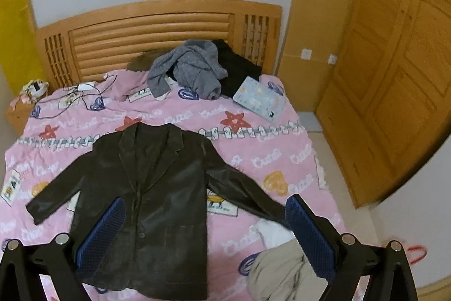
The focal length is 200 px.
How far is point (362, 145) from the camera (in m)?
1.13
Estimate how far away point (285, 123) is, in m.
1.07
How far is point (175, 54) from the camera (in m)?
1.07
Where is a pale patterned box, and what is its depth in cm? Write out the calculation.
Location: (259, 99)
Edge pixels: (239, 87), (282, 111)
Size in the image = √((282 - 239)² + (111 - 87)²) = 49 px
True size ≈ 29.4 cm
Depth = focal length × true size / size in the image = 200 × 29.4 / 49 = 120.0 cm
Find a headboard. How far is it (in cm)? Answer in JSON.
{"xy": [149, 26], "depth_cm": 113.4}
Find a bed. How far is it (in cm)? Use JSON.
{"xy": [293, 153], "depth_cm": 94.5}
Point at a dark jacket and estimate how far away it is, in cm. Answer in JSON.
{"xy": [149, 202], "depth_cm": 75.1}
